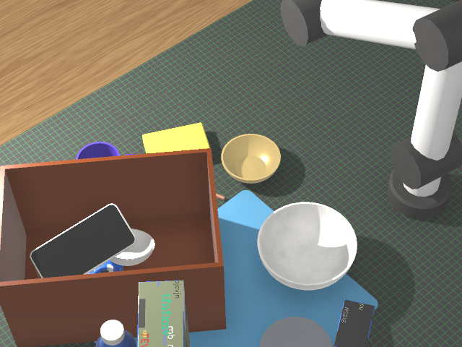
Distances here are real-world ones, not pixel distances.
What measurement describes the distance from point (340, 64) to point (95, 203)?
1.753 ft

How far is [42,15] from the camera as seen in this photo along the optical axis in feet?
8.904

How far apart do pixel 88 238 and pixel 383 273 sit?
17.45 inches

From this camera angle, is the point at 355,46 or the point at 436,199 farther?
the point at 355,46

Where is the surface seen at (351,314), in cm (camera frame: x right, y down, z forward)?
(15.3, 17.8, 122.7)

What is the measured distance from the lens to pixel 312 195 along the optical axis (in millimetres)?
1547

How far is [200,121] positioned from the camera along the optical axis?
1.646 metres

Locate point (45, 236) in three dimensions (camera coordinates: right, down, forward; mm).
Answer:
(-287, 97, 1502)

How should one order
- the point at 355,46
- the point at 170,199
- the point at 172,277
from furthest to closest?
1. the point at 355,46
2. the point at 170,199
3. the point at 172,277

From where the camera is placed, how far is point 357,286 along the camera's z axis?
1442 millimetres

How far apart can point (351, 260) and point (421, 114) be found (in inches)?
9.14

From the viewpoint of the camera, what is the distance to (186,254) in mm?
1477

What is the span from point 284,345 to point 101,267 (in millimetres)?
286

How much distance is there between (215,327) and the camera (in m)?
1.396

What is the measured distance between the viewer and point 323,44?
175.3 cm

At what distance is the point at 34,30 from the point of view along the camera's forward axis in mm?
2679

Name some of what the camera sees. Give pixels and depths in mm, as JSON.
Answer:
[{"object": "phone", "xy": [84, 245], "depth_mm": 1371}]

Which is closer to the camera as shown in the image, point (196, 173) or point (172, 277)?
point (172, 277)
